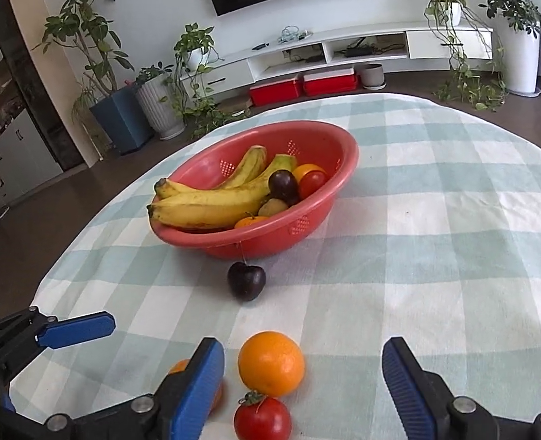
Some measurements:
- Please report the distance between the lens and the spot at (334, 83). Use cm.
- 193.1 cm.
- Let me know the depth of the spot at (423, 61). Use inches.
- 70.8 in.
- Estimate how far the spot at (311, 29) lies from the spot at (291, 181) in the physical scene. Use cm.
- 210.4 cm.
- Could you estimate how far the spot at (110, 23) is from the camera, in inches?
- 80.7 in.
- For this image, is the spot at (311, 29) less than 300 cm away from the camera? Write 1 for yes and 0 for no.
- 1
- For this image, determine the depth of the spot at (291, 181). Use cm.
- 27.3 cm.
